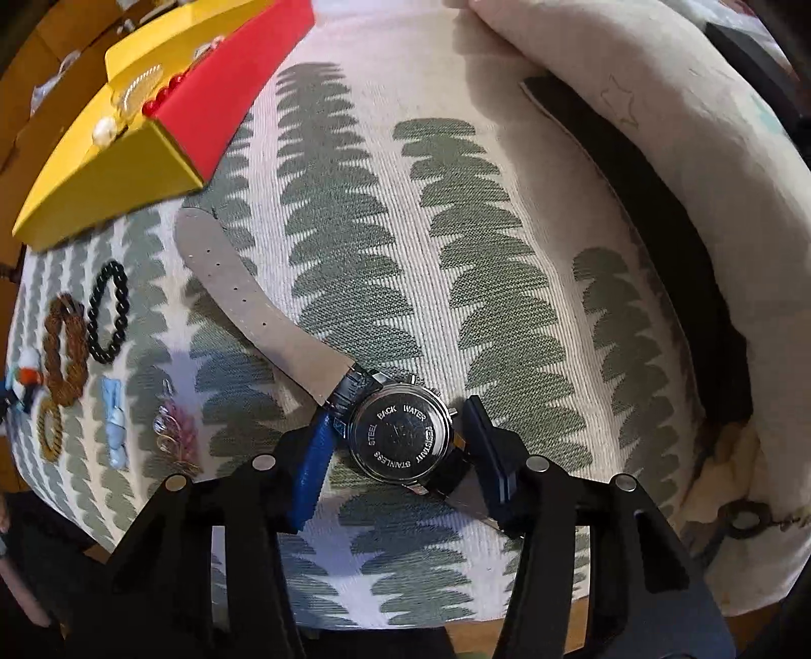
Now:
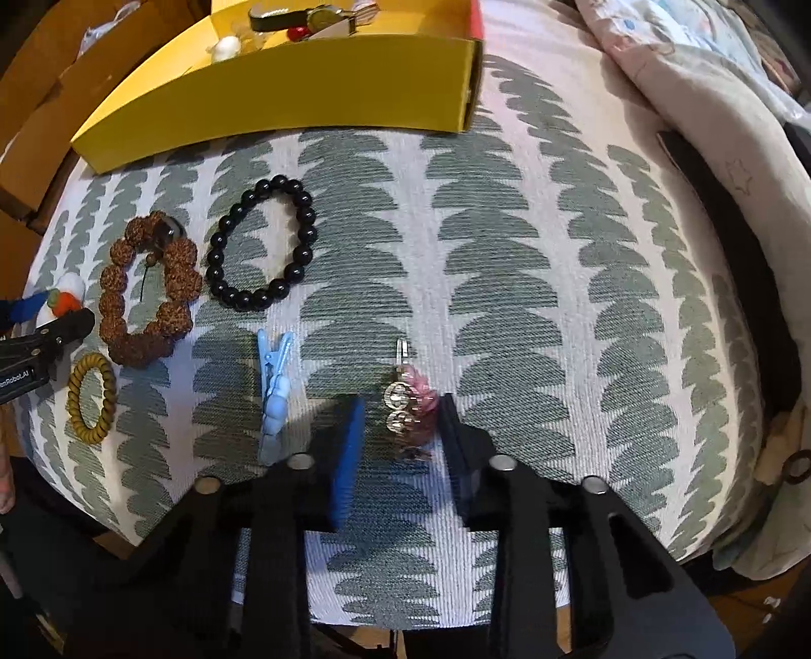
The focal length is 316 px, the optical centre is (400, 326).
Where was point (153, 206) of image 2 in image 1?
[68, 282]
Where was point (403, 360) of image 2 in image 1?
[169, 396]
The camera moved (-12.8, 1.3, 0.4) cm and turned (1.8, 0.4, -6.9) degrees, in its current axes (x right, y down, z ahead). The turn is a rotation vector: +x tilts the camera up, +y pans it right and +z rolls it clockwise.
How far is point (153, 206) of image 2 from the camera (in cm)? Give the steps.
Same point in image 1: (68, 282)
Lens distortion: too large to triangulate
Estimated depth ≈ 15.9 cm
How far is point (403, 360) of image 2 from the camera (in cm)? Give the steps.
Same point in image 1: (169, 396)
Lens distortion: too large to triangulate
Estimated depth ≈ 12.5 cm
